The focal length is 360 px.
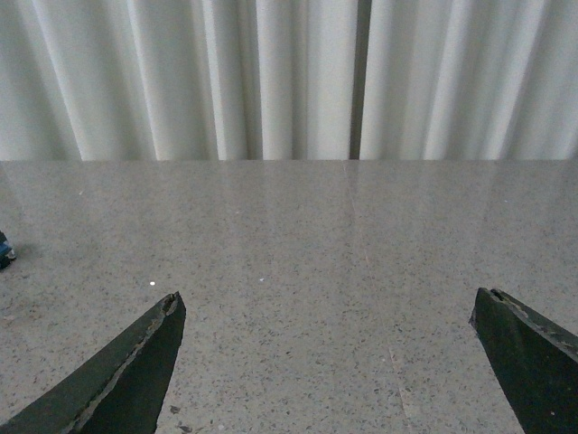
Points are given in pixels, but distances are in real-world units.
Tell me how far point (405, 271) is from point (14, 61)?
28.41 inches

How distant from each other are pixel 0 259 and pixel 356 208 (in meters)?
0.416

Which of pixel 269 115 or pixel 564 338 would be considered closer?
pixel 564 338

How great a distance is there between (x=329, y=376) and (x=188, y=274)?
0.182 meters

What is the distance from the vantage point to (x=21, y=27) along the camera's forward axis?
1.967 feet

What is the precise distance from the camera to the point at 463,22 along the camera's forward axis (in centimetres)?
55.5

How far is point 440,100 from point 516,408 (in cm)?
62.8

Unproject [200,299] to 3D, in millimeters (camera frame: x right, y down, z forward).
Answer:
(-83, 74, 338)

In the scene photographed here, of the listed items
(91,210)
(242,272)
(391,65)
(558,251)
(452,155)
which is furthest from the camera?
(452,155)

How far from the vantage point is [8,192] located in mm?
550

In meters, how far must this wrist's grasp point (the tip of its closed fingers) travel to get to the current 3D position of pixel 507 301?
0.048

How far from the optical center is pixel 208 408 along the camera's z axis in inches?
9.62

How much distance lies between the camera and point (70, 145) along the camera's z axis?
698 mm

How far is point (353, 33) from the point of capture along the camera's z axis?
0.574 meters

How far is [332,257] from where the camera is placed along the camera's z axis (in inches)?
15.53

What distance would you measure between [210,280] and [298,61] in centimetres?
42.7

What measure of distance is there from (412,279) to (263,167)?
1.135 feet

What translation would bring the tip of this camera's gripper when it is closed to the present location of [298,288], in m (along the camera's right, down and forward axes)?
(0.001, 0.043, 0.250)

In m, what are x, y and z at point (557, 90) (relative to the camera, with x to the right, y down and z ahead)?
(0.465, -0.226, 0.616)

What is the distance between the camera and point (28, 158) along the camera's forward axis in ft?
2.266

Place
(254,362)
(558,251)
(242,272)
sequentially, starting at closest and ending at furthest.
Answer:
(254,362), (242,272), (558,251)

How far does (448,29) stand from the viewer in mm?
566

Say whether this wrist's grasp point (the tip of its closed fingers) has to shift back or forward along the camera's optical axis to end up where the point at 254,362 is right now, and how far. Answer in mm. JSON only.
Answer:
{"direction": "forward", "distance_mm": 176}

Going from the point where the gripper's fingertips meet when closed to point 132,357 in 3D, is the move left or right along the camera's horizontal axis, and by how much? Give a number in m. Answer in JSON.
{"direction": "left", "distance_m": 0.040}

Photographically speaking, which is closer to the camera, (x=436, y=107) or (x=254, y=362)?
(x=254, y=362)

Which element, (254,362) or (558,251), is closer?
(254,362)

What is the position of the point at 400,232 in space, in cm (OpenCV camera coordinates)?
(13.5, 1.4, 43.6)
